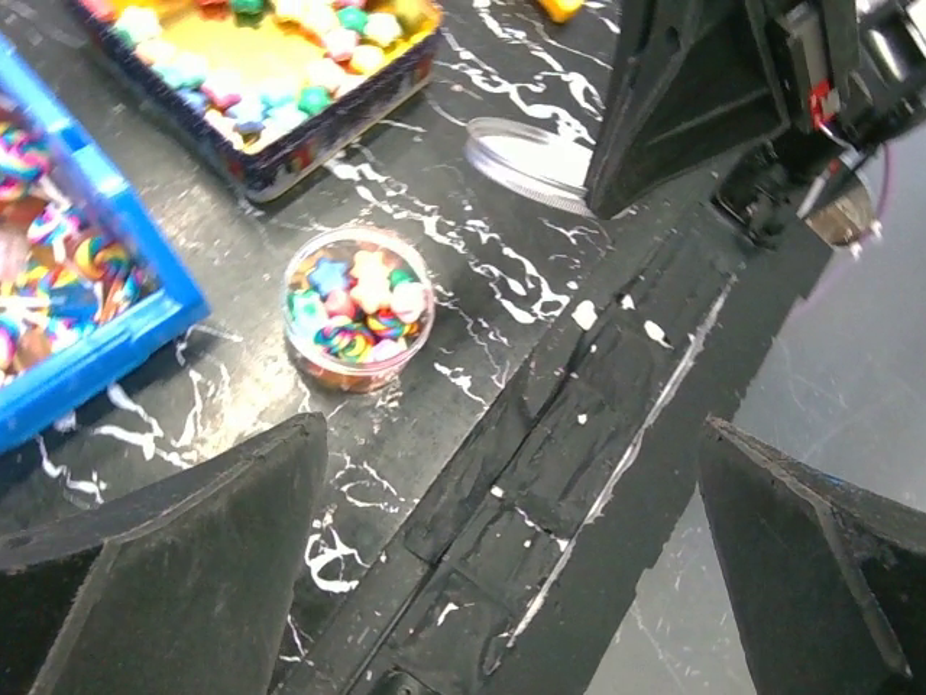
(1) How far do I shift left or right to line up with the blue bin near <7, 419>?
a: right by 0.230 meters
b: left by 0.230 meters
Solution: b
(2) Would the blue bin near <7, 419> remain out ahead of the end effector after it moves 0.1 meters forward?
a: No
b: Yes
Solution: a
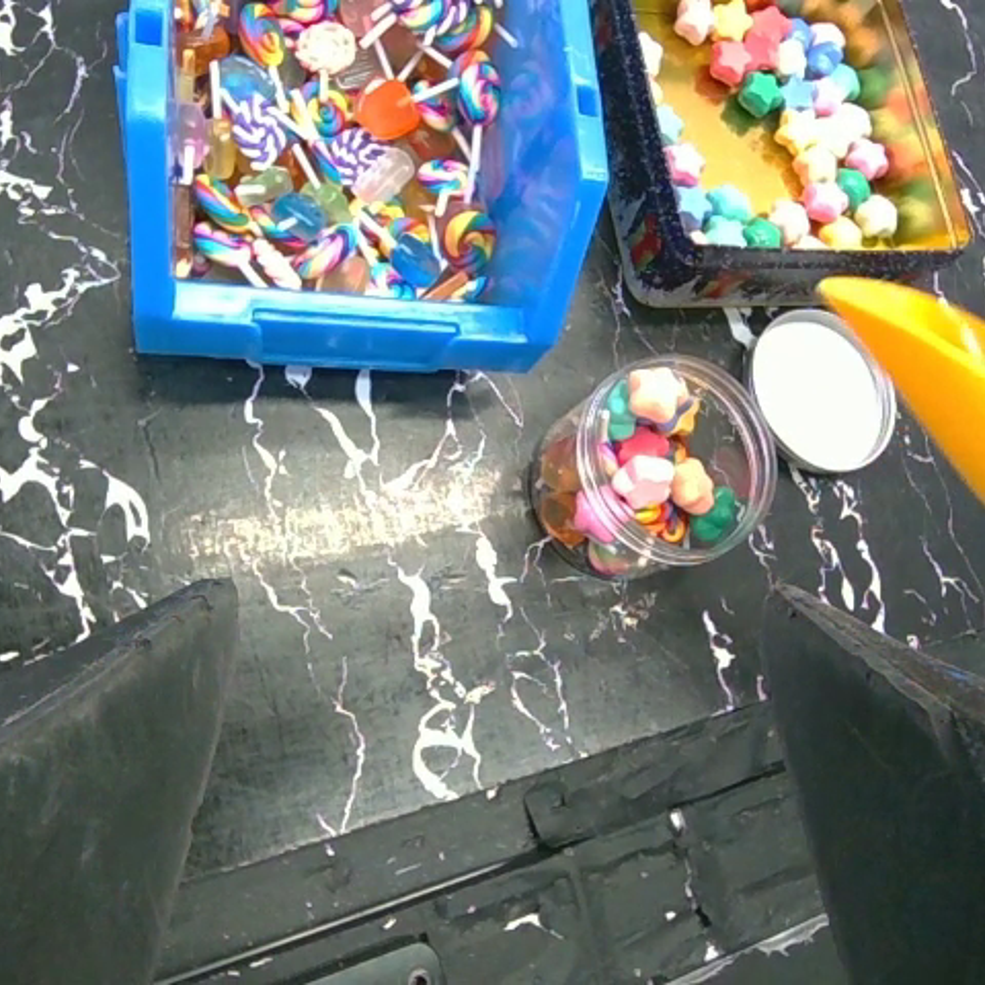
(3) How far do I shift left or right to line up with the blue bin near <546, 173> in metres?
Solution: right by 0.016 meters
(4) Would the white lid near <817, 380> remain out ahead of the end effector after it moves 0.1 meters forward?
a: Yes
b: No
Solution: a
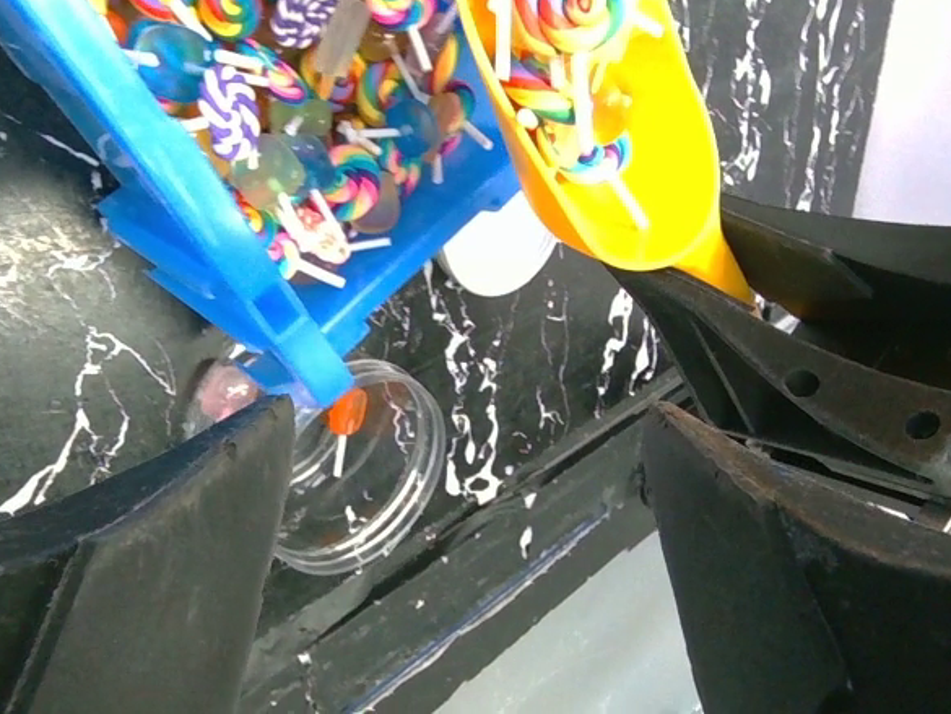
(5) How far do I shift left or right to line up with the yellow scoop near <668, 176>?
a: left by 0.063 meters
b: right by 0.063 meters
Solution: b
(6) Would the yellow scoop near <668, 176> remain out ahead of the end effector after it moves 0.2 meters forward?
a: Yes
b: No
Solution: b
